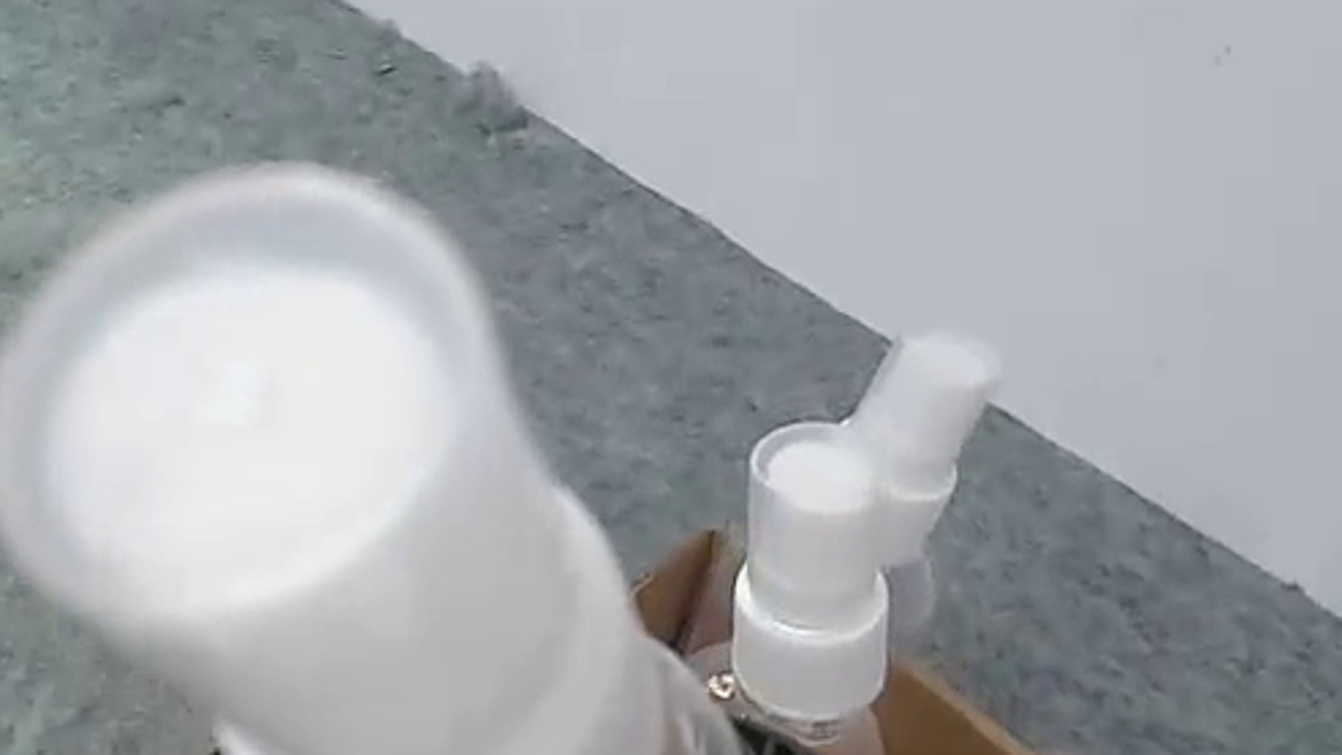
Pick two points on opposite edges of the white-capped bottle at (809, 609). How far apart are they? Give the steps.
Physical span ~ 2.5 cm
Opposite edges: (734, 607), (886, 613)
Span in the image = sqrt((886 - 734)**2 + (613 - 607)**2) = 152 px
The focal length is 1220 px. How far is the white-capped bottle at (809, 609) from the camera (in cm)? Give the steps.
Distance = focal length * physical span / span in the image = 1220 * 2.5 / 152 = 20.1 cm
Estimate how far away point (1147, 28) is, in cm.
42.3
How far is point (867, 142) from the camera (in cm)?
51.0
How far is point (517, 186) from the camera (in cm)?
54.6
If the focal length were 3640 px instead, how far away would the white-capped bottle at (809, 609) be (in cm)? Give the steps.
Distance = focal length * physical span / span in the image = 3640 * 2.5 / 152 = 59.9 cm
